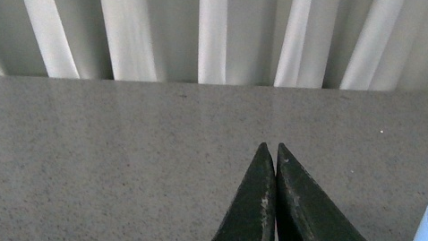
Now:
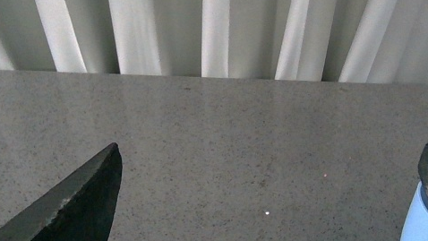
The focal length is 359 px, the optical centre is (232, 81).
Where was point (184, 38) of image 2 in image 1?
[180, 43]
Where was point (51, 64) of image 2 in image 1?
[42, 70]
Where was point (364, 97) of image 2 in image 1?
[366, 105]
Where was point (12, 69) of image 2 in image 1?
[1, 74]
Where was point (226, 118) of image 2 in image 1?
[223, 128]
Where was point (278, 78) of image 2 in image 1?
[277, 85]
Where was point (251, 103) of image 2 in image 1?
[249, 112]
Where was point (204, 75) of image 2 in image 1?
[201, 82]
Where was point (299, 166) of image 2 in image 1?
hidden
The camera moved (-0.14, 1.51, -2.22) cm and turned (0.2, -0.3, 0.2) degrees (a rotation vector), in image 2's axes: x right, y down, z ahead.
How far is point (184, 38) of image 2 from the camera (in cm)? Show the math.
Match in image 1: (180, 43)
Lens distortion: small
Without the rotation = (180, 43) rotated by (-0.2, 0.3, -0.2) degrees = (182, 44)
Parallax in y = 44 - 38 = 6 px, too small to triangulate
Estimated depth ≈ 66.0 cm
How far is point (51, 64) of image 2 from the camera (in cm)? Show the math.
Match in image 1: (42, 70)
Lens distortion: small
Without the rotation = (42, 70) rotated by (-0.2, 0.3, -0.2) degrees = (44, 72)
Parallax in y = 72 - 64 = 8 px, too small to triangulate
Estimated depth ≈ 70.5 cm
